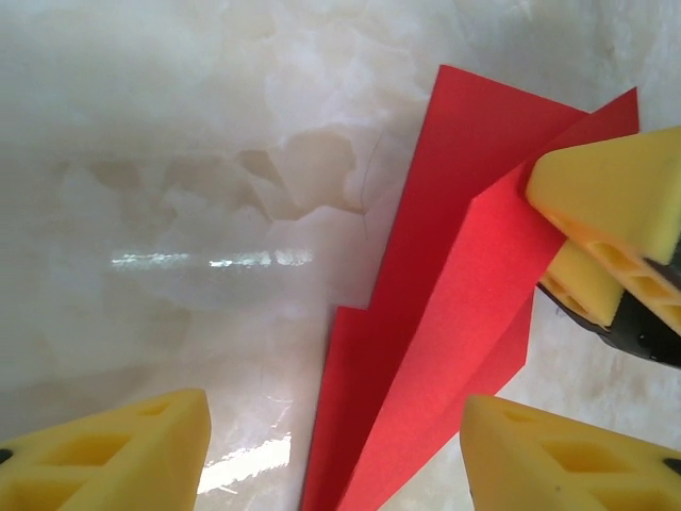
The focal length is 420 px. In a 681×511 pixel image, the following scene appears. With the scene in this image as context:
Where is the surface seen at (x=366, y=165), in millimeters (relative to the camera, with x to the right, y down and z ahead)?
(11, -31, 140)

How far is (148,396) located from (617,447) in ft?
0.327

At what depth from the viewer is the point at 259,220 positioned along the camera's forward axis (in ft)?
0.391

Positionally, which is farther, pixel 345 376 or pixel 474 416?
pixel 345 376

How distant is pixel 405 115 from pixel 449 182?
0.095 feet

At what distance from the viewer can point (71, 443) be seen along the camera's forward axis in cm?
6.9

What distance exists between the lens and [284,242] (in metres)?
0.124

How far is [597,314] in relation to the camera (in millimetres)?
145

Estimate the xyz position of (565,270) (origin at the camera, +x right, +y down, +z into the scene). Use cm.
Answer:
(8.0, 0.4, 14.4)

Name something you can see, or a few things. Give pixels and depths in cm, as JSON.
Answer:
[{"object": "folded red paper", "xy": [448, 319], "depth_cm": 12.3}]

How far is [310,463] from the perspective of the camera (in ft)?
0.426

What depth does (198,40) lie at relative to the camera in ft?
0.354

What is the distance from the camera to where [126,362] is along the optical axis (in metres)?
0.101

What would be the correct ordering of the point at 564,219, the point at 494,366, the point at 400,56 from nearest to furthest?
the point at 564,219, the point at 400,56, the point at 494,366

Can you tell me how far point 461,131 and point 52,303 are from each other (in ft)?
0.444

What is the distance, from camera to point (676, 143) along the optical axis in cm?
8.2

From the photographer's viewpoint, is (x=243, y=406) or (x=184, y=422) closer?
(x=184, y=422)

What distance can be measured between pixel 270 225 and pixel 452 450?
121 mm
